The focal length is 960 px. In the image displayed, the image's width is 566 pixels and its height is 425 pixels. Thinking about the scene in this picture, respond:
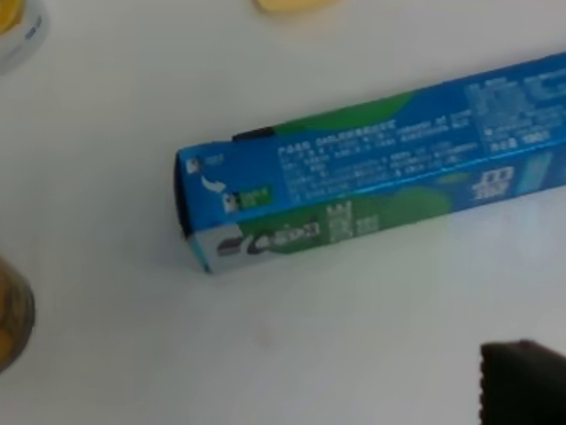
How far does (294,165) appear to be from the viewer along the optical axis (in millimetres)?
451

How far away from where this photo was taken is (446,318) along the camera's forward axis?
0.476 m

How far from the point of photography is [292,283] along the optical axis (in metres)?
0.487

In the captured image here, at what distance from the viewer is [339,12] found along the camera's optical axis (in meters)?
0.549

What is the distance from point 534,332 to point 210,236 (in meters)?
0.162

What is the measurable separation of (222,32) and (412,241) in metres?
0.164

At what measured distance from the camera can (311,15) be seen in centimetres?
54.9

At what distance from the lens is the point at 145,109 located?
53.1cm

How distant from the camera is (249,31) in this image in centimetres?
54.7

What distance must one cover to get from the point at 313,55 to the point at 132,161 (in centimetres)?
11.7

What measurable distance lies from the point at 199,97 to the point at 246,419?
0.180 metres

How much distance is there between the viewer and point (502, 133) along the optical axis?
44.7cm

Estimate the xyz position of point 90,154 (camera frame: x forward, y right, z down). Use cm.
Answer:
(52.2, -10.5, -3.2)

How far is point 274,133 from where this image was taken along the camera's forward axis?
0.459 metres

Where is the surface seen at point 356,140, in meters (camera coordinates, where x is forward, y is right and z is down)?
(0.453, 0.034, -0.034)

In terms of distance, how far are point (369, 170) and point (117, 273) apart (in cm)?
14.3

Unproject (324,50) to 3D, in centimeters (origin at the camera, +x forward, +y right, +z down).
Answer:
(54.0, 2.3, -9.0)

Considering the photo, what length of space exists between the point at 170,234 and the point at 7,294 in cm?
9.3
